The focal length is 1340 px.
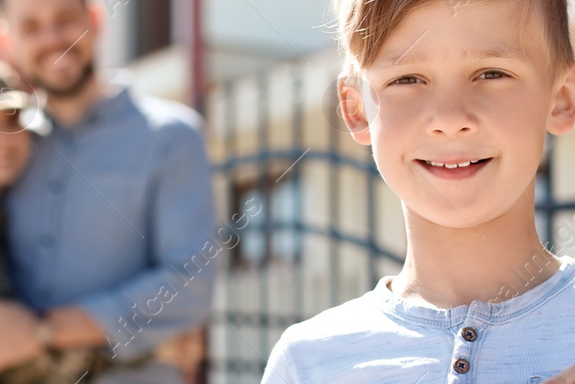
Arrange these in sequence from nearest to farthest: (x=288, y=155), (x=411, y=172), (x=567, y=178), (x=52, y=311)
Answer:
(x=411, y=172) < (x=52, y=311) < (x=288, y=155) < (x=567, y=178)

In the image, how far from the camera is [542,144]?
5.39ft

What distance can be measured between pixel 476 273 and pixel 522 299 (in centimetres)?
7

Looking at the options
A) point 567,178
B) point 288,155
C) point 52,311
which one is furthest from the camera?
point 567,178

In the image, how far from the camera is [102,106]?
3523 mm

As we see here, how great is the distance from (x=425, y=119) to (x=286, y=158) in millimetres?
3172

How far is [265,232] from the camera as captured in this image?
16.3 feet

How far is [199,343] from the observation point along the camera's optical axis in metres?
3.55

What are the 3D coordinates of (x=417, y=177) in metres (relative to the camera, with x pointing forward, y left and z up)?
(1.62, -0.15, 0.02)

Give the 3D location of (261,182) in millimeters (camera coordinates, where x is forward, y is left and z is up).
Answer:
(4357, 83, 31)

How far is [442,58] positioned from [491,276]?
0.28 metres

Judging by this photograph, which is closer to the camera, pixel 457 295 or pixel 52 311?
pixel 457 295

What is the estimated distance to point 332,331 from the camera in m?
1.73

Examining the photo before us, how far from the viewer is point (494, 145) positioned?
1.59 meters

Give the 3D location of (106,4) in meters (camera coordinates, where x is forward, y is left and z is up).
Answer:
(13.40, 1.80, 1.86)

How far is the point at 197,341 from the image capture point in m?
3.50

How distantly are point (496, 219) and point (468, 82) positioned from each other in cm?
18

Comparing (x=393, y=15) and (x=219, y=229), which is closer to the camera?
(x=393, y=15)

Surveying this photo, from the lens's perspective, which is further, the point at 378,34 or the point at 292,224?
the point at 292,224

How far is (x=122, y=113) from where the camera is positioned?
3.51 meters

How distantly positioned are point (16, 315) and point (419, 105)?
1.83m

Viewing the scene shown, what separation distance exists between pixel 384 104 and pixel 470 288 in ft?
0.82

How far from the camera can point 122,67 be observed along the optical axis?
1399 cm
